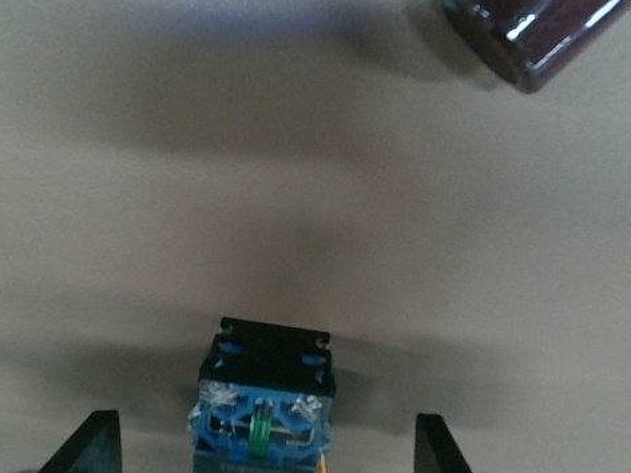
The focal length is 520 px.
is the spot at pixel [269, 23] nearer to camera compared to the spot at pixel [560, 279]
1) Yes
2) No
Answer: 1
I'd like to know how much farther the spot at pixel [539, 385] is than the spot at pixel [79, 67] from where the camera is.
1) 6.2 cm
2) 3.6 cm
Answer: 2
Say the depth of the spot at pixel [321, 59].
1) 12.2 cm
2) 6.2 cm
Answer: 1
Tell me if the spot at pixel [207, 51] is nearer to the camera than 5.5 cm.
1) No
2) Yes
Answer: 1
